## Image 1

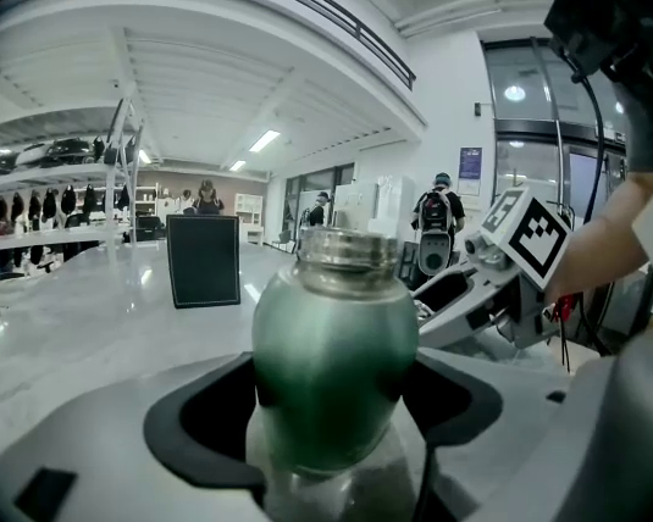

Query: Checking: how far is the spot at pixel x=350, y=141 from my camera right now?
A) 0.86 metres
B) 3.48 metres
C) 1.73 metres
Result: B)
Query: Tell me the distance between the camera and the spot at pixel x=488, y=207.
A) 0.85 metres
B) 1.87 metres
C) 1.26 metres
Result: B)
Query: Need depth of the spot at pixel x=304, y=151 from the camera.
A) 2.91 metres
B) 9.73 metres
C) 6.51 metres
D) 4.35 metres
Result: D)
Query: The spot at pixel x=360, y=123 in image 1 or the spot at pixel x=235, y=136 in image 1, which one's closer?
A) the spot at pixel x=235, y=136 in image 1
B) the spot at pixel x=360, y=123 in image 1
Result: B)
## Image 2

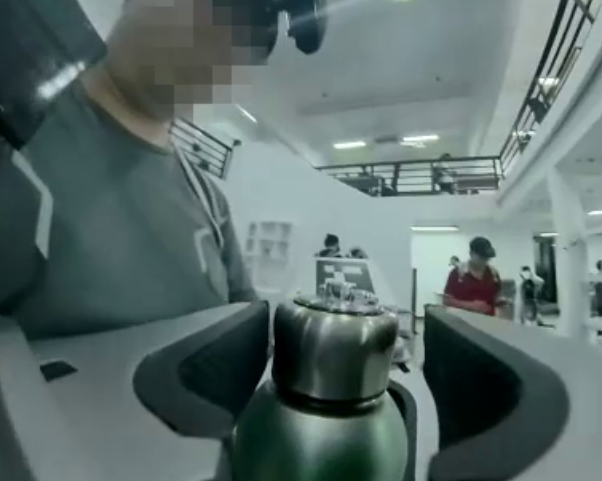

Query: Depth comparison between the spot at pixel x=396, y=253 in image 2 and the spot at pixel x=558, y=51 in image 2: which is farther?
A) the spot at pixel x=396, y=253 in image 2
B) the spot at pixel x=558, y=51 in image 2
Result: A)
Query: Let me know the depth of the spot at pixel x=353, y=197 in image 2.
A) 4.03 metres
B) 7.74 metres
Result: A)
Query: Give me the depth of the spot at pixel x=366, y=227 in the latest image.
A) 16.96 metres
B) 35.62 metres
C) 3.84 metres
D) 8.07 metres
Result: C)
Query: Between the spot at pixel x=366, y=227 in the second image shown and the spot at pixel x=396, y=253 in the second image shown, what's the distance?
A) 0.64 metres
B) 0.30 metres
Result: A)
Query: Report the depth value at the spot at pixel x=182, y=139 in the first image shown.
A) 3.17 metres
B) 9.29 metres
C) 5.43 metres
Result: A)
